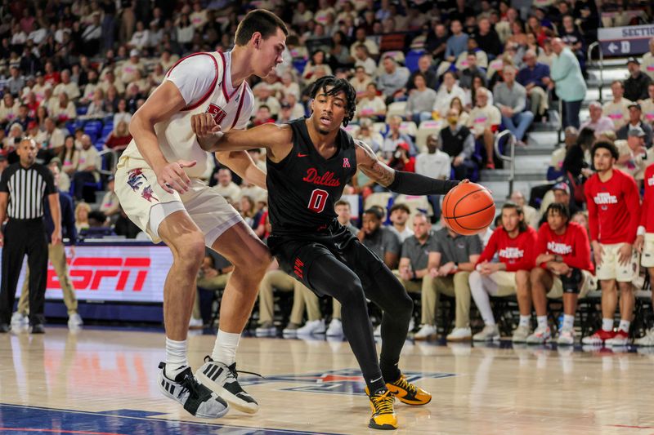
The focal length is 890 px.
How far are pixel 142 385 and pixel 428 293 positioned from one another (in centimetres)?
488

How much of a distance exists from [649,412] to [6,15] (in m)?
23.3

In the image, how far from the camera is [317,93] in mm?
4629

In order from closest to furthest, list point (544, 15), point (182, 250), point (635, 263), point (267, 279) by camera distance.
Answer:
point (182, 250), point (635, 263), point (267, 279), point (544, 15)

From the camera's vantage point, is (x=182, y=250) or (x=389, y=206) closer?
(x=182, y=250)

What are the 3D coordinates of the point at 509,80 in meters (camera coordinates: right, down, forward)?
(2.76, -2.07, 13.40)

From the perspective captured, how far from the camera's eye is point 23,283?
11.7 meters

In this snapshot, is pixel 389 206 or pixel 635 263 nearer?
pixel 635 263

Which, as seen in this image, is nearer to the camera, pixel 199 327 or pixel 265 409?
pixel 265 409

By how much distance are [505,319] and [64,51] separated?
51.4ft

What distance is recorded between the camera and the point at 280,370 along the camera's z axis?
6.47 meters

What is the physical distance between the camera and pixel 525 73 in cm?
1402

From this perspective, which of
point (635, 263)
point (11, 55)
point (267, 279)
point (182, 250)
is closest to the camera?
point (182, 250)

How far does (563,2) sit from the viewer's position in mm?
14891

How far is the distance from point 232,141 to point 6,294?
6.17 metres

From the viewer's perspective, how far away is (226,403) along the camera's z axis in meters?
4.38

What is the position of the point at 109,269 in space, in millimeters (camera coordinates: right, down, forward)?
(-2838, 682, 11570)

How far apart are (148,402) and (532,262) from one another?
18.2 ft

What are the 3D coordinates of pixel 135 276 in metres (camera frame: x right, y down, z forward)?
(-2.44, 0.75, 11.31)

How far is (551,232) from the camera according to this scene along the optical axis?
9.34m

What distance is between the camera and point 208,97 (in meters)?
4.64

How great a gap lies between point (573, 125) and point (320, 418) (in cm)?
965

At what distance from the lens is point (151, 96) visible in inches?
175
